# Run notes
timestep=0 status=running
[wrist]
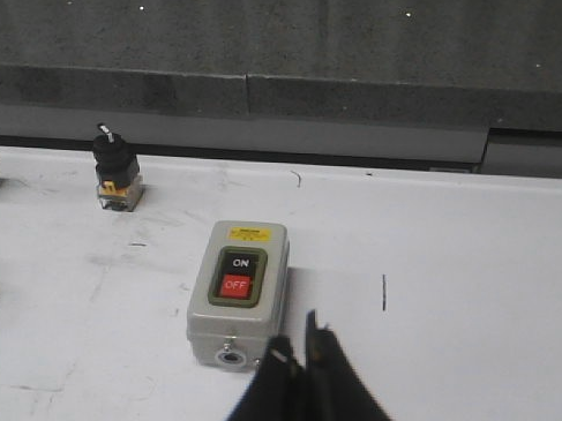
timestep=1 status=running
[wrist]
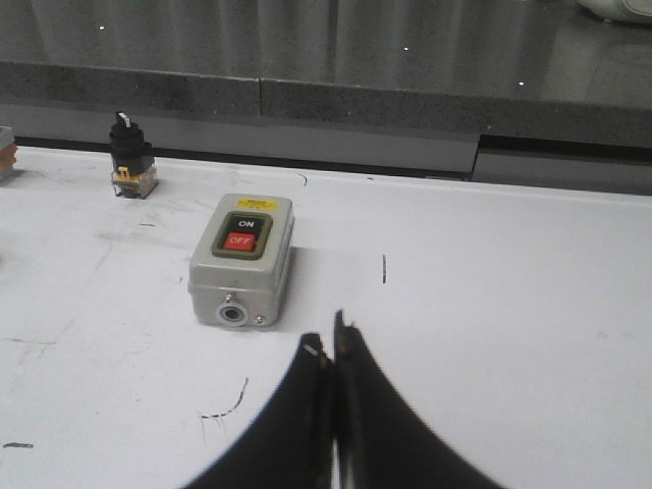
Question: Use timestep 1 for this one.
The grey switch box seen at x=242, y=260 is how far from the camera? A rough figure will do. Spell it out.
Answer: Thirty-two centimetres

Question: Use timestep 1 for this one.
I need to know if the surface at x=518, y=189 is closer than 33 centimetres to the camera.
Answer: No

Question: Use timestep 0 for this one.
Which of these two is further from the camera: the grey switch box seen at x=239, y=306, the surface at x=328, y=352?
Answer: The grey switch box seen at x=239, y=306

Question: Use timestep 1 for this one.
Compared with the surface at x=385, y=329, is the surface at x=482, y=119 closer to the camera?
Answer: No

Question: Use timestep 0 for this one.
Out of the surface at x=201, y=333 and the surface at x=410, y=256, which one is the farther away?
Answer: The surface at x=410, y=256

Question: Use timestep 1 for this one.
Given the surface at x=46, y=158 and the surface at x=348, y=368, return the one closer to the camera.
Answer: The surface at x=348, y=368

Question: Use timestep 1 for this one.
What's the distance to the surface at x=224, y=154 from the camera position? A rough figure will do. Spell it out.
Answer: Fifty-five centimetres

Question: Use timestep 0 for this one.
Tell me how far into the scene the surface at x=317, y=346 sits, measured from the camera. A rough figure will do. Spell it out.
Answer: Ten centimetres

